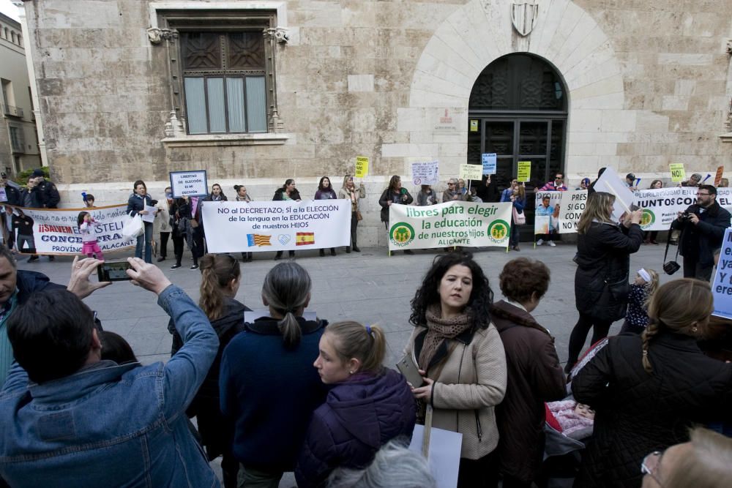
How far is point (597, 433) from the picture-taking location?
2.20 meters

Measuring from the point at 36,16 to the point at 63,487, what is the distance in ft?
38.2

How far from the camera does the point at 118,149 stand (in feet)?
33.7

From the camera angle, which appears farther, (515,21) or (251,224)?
(515,21)

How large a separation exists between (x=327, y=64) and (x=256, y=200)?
3591 millimetres

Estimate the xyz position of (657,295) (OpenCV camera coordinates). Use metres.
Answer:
(1.32, 0.23, 2.04)

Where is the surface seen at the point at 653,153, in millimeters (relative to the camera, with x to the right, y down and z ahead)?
(7542, -2383, 11852)

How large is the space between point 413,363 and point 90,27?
1105cm

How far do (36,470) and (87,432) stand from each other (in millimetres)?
176

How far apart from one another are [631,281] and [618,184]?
11.8 ft

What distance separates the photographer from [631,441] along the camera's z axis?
79.4 inches

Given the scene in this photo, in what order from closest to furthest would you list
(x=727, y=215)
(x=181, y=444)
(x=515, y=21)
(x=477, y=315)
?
1. (x=181, y=444)
2. (x=477, y=315)
3. (x=727, y=215)
4. (x=515, y=21)

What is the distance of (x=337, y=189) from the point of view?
1084 cm

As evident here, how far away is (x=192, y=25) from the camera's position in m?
10.3

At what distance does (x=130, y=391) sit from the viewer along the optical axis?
131 centimetres

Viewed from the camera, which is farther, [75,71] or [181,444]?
[75,71]

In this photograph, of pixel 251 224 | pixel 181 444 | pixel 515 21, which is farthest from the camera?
pixel 515 21

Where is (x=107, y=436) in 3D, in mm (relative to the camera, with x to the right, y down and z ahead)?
(-721, 536, 1258)

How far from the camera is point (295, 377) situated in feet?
6.33

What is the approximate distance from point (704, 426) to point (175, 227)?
8.98 meters

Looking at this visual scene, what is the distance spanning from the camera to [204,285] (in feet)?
8.32

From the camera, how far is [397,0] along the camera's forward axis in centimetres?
1049

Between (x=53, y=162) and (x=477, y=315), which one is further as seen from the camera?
(x=53, y=162)
